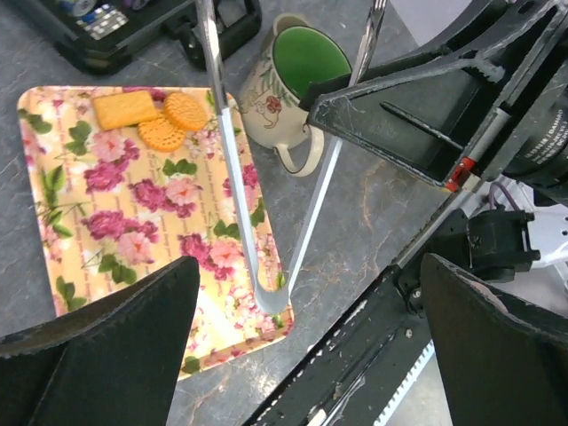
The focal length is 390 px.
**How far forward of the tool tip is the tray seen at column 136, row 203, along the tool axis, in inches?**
6.7 inches

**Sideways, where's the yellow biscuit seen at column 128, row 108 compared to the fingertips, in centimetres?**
Left by 18.2 centimetres

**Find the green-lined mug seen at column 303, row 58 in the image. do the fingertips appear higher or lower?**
Lower

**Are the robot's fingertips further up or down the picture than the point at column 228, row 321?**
Up

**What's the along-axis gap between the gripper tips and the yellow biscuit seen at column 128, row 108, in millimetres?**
247 millimetres

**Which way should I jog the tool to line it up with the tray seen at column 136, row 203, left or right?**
Left

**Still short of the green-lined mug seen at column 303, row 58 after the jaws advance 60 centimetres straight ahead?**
No

